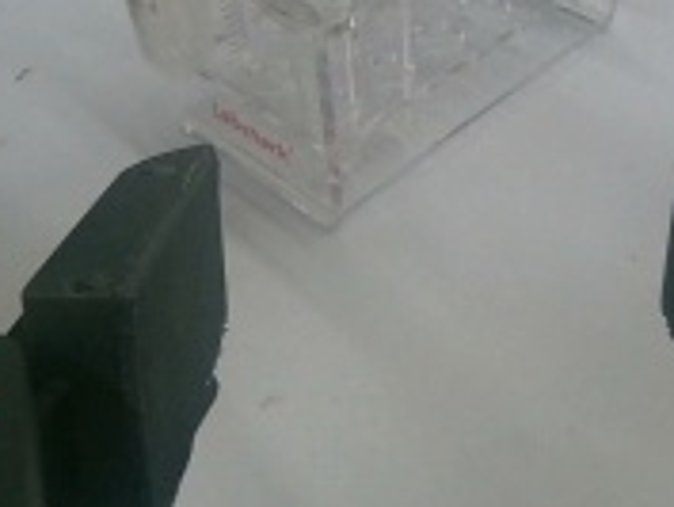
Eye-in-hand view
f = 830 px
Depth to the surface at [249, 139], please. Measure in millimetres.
264

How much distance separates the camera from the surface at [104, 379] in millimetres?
74

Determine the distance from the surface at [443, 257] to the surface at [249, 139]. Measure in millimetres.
73

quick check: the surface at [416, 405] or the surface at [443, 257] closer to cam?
surface at [416, 405]

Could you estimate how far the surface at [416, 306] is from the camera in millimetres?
232

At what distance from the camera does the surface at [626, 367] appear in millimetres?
213

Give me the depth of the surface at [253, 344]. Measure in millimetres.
228

